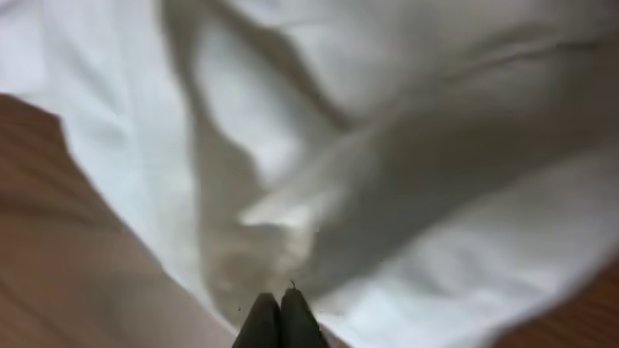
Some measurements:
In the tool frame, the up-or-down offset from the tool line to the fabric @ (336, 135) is 2.4 centimeters up.
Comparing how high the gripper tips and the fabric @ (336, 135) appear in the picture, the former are lower.
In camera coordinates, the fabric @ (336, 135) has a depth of 14.5 centimeters.
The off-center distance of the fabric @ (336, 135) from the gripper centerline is 2.1 centimeters to the right.
